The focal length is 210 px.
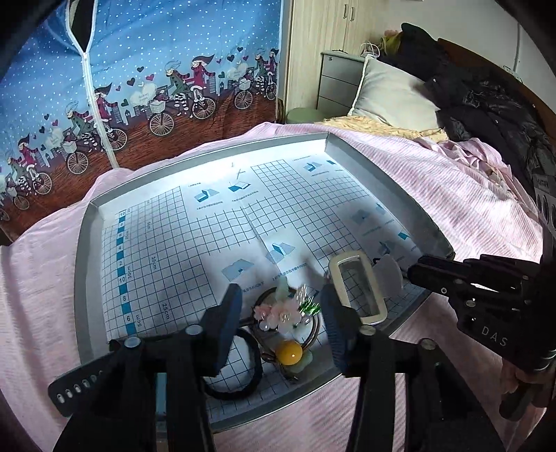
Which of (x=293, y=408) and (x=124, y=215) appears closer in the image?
(x=293, y=408)

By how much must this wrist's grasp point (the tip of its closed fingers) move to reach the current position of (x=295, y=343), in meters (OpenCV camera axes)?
(0.011, 0.039, 0.001)

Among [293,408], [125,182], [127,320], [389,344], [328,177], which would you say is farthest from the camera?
[328,177]

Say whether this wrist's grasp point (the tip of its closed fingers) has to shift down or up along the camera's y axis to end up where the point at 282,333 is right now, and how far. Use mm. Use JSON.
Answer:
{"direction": "down", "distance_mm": 40}

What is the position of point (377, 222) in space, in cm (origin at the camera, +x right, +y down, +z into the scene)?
(11.6, -1.4, 23.2)

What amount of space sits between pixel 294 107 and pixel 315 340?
1.156m

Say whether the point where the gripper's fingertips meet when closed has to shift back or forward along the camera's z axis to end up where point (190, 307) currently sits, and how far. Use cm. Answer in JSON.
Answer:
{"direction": "forward", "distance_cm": 2.8}

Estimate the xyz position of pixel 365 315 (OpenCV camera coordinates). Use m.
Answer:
(0.071, 0.068, 0.159)

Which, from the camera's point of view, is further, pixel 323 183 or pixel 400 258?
pixel 323 183

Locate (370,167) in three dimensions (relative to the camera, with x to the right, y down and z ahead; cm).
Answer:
(12.2, -8.9, 25.8)

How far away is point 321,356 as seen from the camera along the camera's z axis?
14.0cm

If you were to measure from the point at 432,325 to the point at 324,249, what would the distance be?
0.140 metres

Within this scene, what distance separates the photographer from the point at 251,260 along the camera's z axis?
191mm

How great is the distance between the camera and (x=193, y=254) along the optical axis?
0.616 ft

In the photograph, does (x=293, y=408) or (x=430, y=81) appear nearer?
(x=293, y=408)

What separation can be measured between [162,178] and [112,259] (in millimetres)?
113

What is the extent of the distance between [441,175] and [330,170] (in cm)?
22.9

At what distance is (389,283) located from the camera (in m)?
0.146

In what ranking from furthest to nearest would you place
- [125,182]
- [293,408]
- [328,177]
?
[328,177] → [125,182] → [293,408]

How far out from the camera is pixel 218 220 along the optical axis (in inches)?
8.49

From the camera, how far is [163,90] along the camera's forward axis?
0.535 meters

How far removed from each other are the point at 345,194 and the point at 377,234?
67 millimetres

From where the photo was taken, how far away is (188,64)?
0.515 m

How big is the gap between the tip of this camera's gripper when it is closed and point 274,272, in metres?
0.055

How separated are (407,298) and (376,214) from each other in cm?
11.3

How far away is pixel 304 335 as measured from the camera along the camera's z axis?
0.486 ft

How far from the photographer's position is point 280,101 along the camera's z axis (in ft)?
3.107
